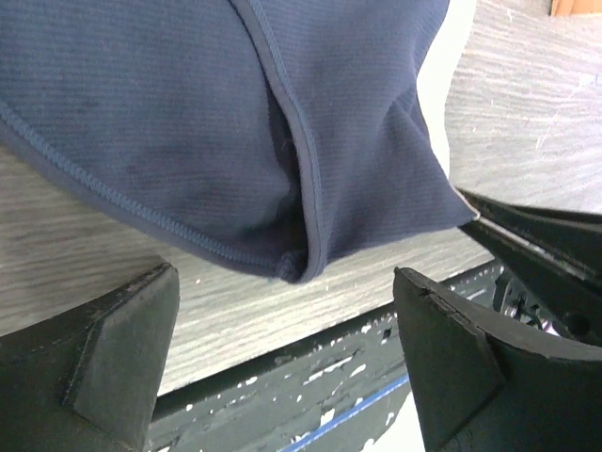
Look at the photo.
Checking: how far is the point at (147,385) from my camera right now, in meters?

0.119 m

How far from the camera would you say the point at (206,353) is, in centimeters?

17.1 cm

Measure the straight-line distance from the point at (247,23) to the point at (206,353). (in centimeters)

13.0 cm

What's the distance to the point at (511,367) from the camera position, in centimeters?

7.2 cm

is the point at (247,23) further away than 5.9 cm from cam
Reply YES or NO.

YES

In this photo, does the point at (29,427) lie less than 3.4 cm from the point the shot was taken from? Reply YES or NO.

NO

